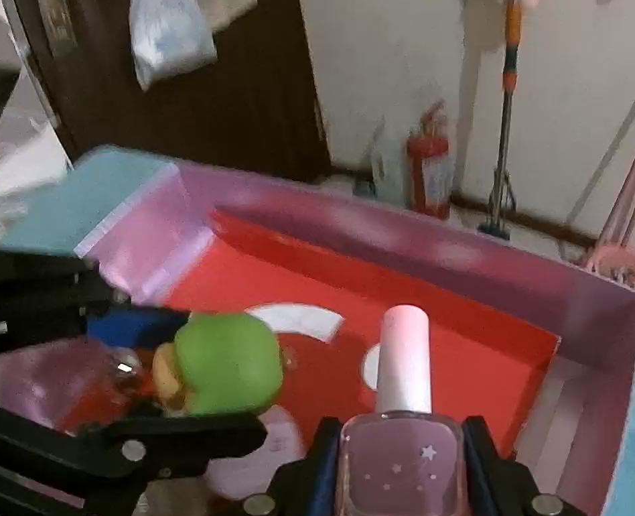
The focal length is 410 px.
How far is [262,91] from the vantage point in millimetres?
1192

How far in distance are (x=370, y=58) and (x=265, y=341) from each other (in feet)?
4.02

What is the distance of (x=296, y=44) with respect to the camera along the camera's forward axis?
4.003 feet

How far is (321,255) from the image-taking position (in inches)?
9.87

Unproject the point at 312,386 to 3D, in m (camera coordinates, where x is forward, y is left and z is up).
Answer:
(0.219, 0.004, -0.070)

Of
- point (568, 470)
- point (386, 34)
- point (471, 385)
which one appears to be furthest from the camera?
point (386, 34)

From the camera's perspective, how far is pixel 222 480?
0.17 meters

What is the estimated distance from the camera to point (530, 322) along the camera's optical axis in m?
0.19

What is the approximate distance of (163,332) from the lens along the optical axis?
157mm

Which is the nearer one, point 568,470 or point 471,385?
point 568,470

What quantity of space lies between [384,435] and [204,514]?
0.408 ft

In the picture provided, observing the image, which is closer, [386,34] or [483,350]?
[483,350]

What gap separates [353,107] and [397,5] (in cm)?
41.8

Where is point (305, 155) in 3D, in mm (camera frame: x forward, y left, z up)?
(1461, 54, 369)

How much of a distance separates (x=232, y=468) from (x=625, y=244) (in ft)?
4.08

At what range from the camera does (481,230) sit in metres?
1.09

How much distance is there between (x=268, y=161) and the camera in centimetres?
132.3

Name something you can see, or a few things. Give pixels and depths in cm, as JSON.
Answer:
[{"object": "nail polish bottle", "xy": [399, 476], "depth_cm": 9.2}]
